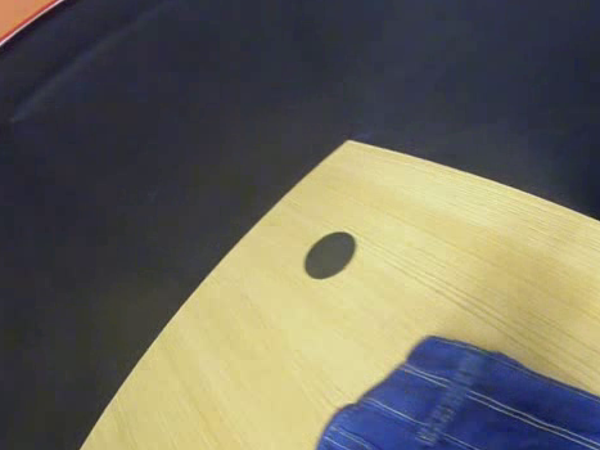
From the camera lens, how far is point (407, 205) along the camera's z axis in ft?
1.14

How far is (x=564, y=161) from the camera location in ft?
1.61

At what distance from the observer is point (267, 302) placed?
36.0 centimetres

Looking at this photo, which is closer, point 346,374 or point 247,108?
point 346,374

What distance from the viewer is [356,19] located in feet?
1.26

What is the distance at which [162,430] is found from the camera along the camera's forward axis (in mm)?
332

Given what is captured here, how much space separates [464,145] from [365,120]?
134mm

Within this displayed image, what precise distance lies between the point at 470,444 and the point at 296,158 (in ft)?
1.20

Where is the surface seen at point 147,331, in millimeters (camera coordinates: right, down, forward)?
(-175, 119, 425)

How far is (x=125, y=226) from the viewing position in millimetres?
365

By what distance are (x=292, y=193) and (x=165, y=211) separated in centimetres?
14.8

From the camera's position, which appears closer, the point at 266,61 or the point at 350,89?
the point at 266,61

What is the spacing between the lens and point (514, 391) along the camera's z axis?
0.18 m

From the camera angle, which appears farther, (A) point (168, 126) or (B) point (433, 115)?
(B) point (433, 115)

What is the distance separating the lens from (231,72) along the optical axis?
0.36m

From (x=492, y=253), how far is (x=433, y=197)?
0.302 ft

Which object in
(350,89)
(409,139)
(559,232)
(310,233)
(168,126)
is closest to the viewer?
(559,232)

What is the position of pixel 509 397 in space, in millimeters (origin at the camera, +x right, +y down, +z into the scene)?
(107, 99, 174)

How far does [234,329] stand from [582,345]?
0.29 m

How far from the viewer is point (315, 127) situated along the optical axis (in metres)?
0.45

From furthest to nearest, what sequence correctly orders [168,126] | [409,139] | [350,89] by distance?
[409,139] → [350,89] → [168,126]

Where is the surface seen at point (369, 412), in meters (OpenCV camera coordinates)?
(0.038, 0.123, 0.216)

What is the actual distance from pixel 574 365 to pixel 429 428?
9.2 centimetres
